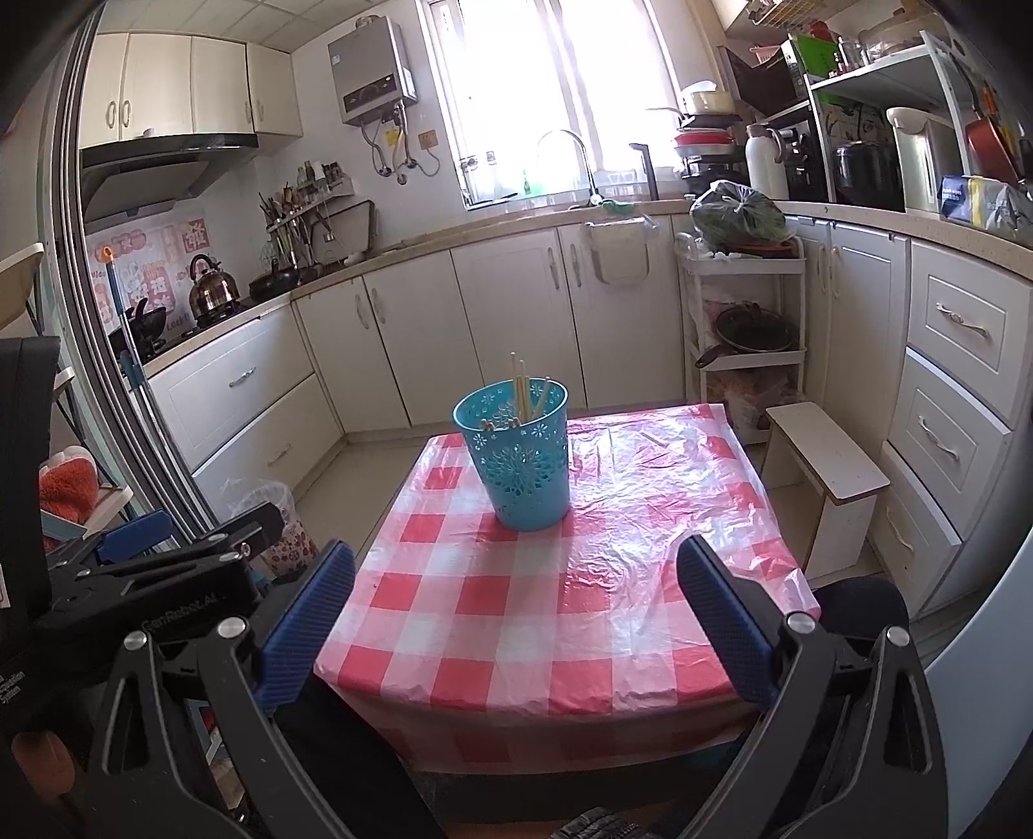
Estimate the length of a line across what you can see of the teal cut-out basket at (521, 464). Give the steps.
Real size ≈ 19.1 cm
Edges: (510, 381), (512, 529)
Size in pixels = √((512 - 510)² + (529 - 381)²) = 148 px
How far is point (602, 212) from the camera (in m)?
1.082
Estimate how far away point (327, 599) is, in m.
0.092
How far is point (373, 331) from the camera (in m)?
1.452
